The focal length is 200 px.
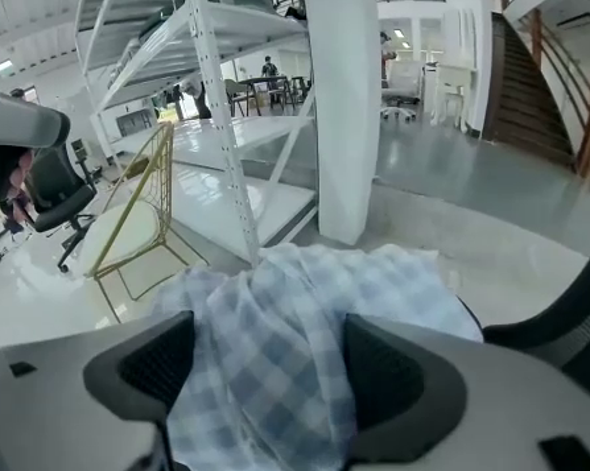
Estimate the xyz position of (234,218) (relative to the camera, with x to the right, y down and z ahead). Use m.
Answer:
(-0.343, -0.096, 1.088)

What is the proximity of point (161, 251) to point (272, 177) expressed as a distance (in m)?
0.964

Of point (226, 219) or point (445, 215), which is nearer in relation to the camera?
point (445, 215)

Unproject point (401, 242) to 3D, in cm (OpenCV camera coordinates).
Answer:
(58.1, 4.1, 104.2)

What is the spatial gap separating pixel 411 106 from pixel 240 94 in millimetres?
2854

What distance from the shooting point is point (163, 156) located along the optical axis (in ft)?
1.342

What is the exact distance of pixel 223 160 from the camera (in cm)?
52.6

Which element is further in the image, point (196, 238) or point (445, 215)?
point (196, 238)

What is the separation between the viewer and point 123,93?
840 millimetres

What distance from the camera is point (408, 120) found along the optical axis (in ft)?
7.316

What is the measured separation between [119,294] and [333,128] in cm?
143.8

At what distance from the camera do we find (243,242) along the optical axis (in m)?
0.934

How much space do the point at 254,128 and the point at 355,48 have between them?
0.506 meters

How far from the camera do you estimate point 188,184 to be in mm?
1503

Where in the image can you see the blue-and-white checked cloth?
(305, 282)

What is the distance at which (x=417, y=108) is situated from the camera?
8.771ft

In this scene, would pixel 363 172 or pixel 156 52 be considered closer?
pixel 156 52

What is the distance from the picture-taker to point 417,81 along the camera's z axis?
2043 mm
